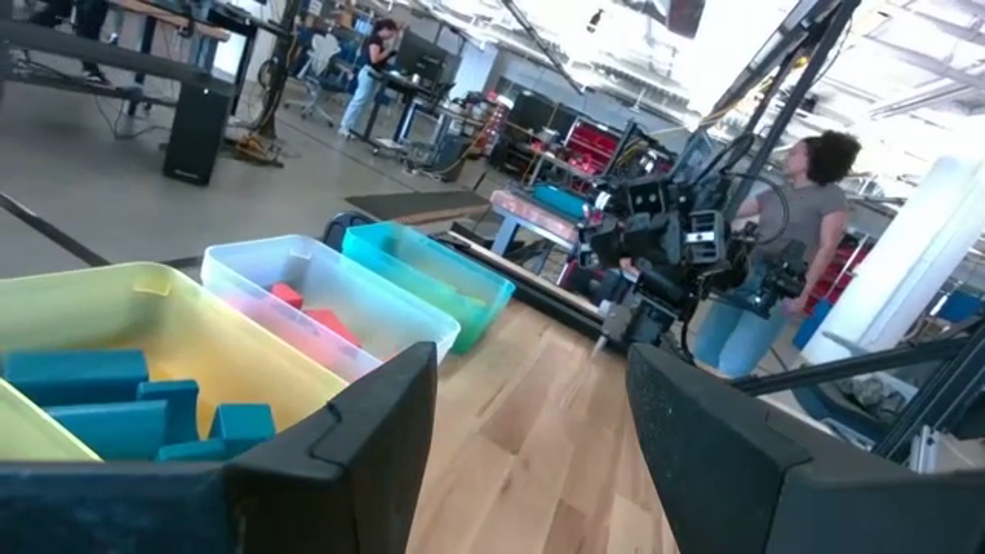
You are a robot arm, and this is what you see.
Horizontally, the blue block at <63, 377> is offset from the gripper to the left.
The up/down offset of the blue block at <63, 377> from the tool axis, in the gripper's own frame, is 8 centimetres down.
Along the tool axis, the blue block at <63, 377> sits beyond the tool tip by 12 centimetres.
